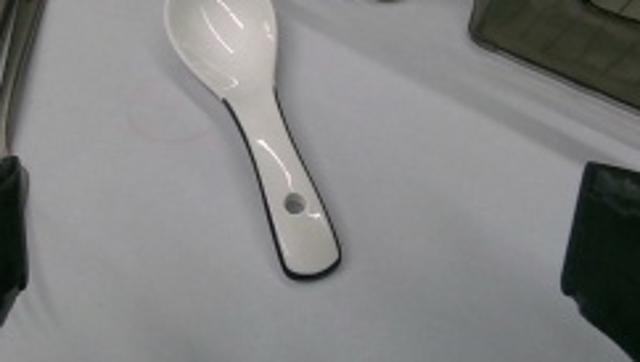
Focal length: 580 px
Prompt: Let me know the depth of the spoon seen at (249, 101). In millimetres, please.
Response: About 203mm.

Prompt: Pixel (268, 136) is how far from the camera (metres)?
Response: About 0.193m.

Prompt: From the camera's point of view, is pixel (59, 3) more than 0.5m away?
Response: No.

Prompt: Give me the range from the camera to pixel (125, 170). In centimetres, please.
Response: About 18.9cm.

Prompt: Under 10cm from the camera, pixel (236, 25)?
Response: No.

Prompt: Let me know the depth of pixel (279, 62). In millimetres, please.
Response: About 221mm.

